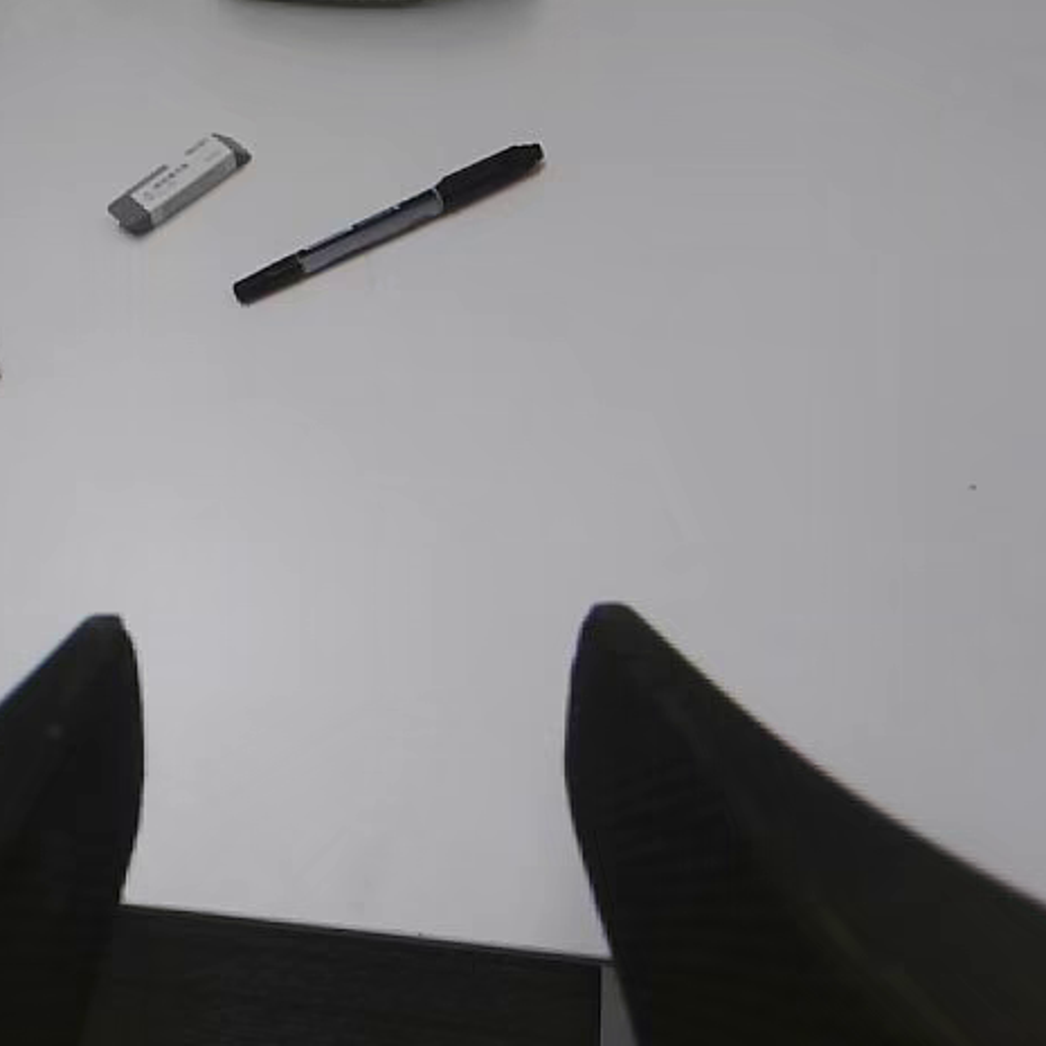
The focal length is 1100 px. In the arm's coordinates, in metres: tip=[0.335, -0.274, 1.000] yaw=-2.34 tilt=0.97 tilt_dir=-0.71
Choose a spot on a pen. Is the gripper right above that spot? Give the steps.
Pen: at (388, 219)
Going straight down, the gripper lands at: (413, 954)
Gap right in the picture: about 0.000 m
Gap up in the picture: about 0.264 m
Picture right, in the arm's axes = (cos(yaw), sin(yaw)) = (cos(-2.34), sin(-2.34)) = (-0.696, -0.718)
Picture up, in the arm's axes = (-sin(yaw), cos(yaw)) = (0.718, -0.696)
Move = gap right * picture right + gap up * picture up = 0.000 * (-0.696, -0.718) + 0.264 * (0.718, -0.696) = (0.190, -0.184) m
New position = tip + move = (0.335, -0.274) + (0.190, -0.184) = (0.525, -0.458) m
Distance to move = sqrt(0.190^2 + (-0.184)^2) = 0.264 m
Lined up (within 0.02 m)? 0.264 >= 0.02, so no
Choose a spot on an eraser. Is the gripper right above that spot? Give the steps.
Eraser: at (181, 181)
Going straight down, the gripper lands at: (413, 954)
Gap right in the picture: about -0.082 m
Gap up in the picture: about 0.286 m
Picture right, in the arm's axes = (cos(yaw), sin(yaw)) = (cos(-2.34), sin(-2.34)) = (-0.696, -0.718)
Picture up, in the arm's axes = (-sin(yaw), cos(yaw)) = (0.718, -0.696)
Move = gap right * picture right + gap up * picture up = -0.082 * (-0.696, -0.718) + 0.286 * (0.718, -0.696) = (0.262, -0.140) m
New position = tip + move = (0.335, -0.274) + (0.262, -0.140) = (0.597, -0.414) m
Distance to move = sqrt(0.262^2 + (-0.140)^2) = 0.297 m
Lined up (within 0.02 m)? 0.297 >= 0.02, so no
